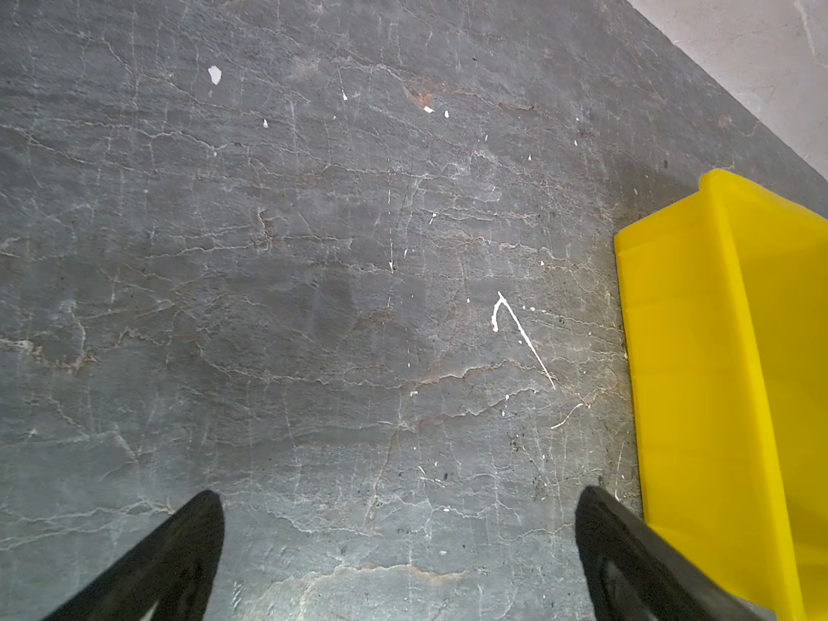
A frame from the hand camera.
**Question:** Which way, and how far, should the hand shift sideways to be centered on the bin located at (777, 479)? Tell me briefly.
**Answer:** From here, 19cm right.

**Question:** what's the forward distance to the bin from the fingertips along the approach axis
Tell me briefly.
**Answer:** 6cm forward.

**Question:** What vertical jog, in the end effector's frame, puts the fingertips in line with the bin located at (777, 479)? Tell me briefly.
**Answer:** Move 6cm down.

